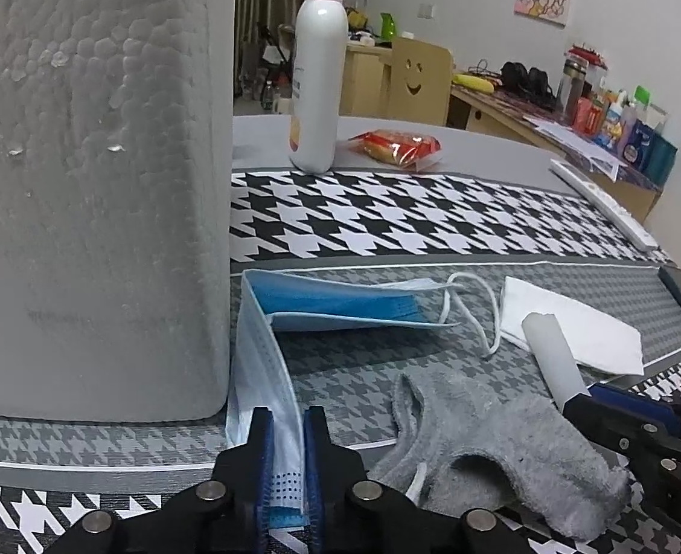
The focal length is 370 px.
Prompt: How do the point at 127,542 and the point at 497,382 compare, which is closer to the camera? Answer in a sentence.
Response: The point at 127,542 is nearer.

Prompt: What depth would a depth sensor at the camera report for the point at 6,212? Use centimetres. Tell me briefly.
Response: Around 5.3 centimeters.

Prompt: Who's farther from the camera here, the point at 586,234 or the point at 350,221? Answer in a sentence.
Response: The point at 586,234 is deeper.

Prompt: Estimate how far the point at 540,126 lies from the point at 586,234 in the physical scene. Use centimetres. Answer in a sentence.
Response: I'd say 53.6 centimeters.

